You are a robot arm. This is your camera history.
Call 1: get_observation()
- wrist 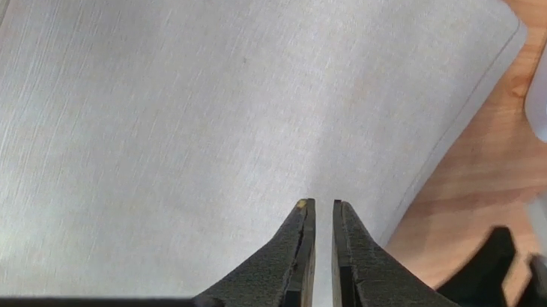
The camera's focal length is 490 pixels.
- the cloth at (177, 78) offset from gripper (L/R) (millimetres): left by 67
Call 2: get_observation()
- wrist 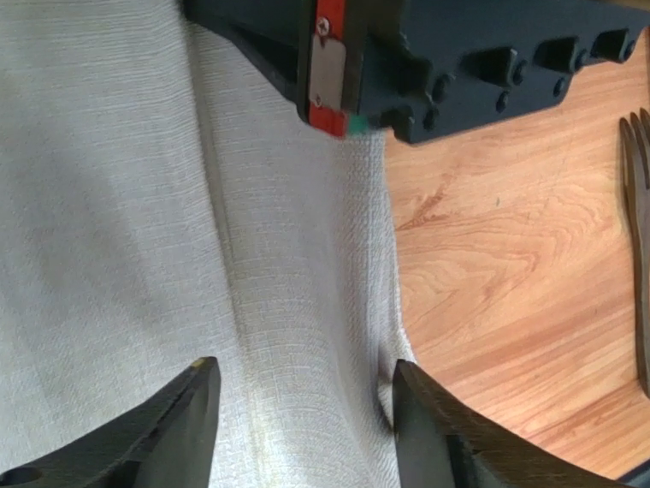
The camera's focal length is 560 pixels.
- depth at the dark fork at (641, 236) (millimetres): 271
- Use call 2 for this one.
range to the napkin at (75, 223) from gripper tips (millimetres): 79
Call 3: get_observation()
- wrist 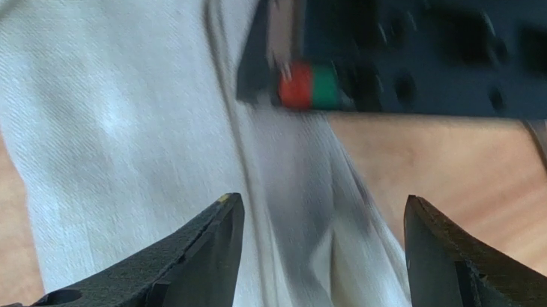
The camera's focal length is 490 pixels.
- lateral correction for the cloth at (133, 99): left
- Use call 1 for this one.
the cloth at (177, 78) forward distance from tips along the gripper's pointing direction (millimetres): 83
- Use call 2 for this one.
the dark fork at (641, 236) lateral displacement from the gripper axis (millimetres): right by 163
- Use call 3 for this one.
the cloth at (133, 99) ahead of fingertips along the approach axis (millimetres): 48
